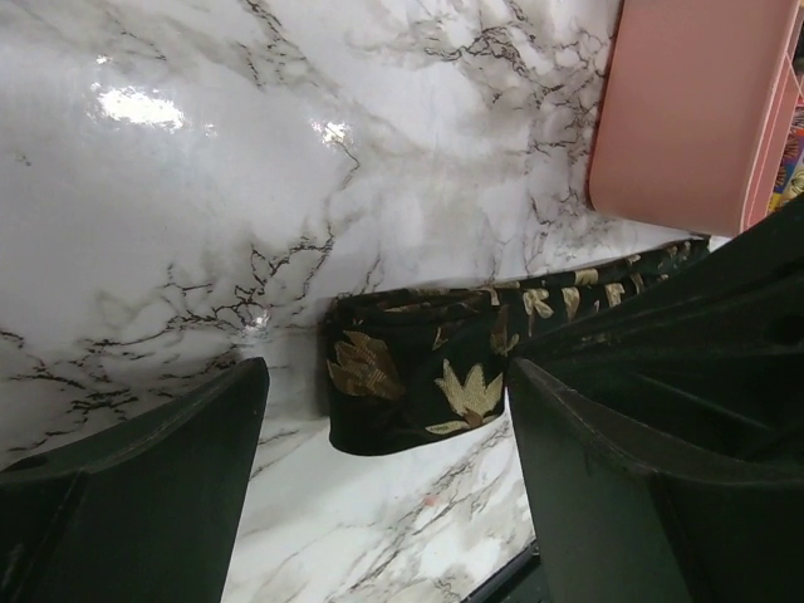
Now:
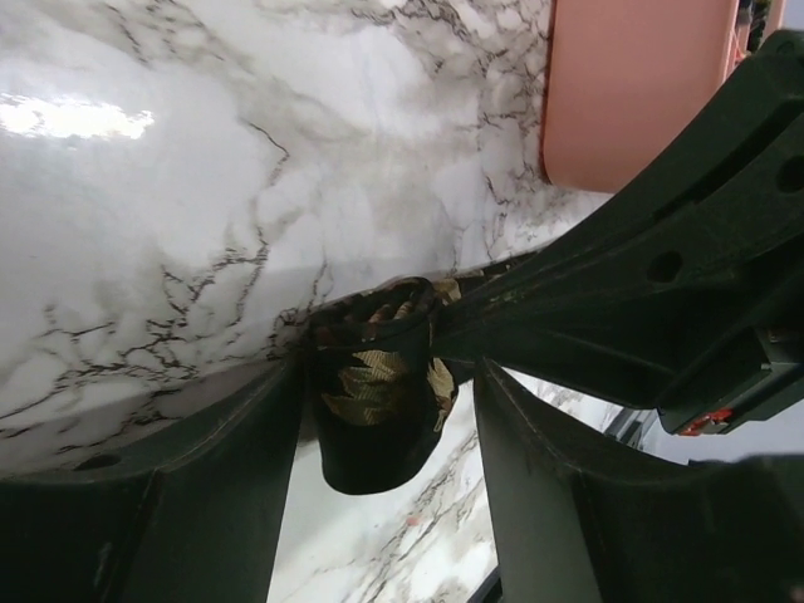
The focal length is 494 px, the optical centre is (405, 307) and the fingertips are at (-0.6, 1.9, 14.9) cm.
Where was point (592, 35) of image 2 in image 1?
[645, 76]
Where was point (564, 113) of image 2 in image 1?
[613, 146]
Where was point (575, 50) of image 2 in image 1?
[629, 88]
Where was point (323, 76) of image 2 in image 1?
[395, 102]
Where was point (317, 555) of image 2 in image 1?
[341, 511]
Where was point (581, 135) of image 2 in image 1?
[625, 167]
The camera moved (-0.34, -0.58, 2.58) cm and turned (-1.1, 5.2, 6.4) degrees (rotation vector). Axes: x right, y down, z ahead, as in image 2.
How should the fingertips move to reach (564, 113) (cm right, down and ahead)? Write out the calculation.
Match in image 1: (613, 146)
Lens distortion: small
Without the rotation = (613, 146) rotated by (1.1, -5.2, -6.4) degrees = (544, 121)
Shift in x = 544 - 564 = -20 px
Pixels from centre = 544 - 405 = 139 px
Depth = (focal length * move right - pixels from centre * move ahead) / shift = (494 * (-0.34) - 139 * 2.58) / (-20) = (-167.96 - 358.62) / (-20) = -526.58 / (-20) = 26.3 cm
Right of the camera ~ 8.6 cm
Down from the camera ~ -10.5 cm
Offset = (right, down, depth) - fingertips = (8.6, -10.5, 26.3) - (-0.6, 1.9, 14.9) = (9.2, -12.4, 11.4) cm
If I closed now, would that point be between the fingertips? no
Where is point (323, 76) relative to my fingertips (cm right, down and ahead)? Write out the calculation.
Match in image 1: (395, 102)
Lens distortion: small
Without the rotation = (395, 102) rotated by (1.1, -5.2, -6.4) degrees = (326, 94)
Shift in y = 94 - 76 = 18 px
Pixels from centre = 94 - 307 = -213 px
Depth = (focal length * move down - pixels from centre * move ahead) / shift = (494 * (-0.58) - (-213) * 2.58) / 18 = (-286.52 - (-549.54)) / 18 = 263.02 / 18 = 14.6 cm
Right of the camera = (x - centre x) * depth / focal length = (323 - 405) * 14.6 / 494 = -2.4 cm
Down from the camera = (y - centre y) * depth / focal length = (76 - 307) * 14.6 / 494 = -6.8 cm
Offset = (right, down, depth) - fingertips = (-2.4, -6.8, 14.6) - (-0.6, 1.9, 14.9) = (-1.8, -8.7, -0.3) cm
If I closed now, would that point be between the fingertips? no
